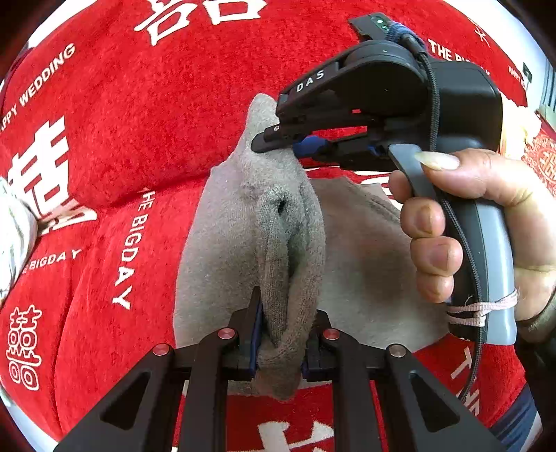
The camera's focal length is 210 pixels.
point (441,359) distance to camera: 0.15 metres.
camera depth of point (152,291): 0.21 metres.
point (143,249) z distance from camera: 0.26 metres.
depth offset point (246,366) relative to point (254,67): -0.18 metres.
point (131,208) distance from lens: 0.35 metres.
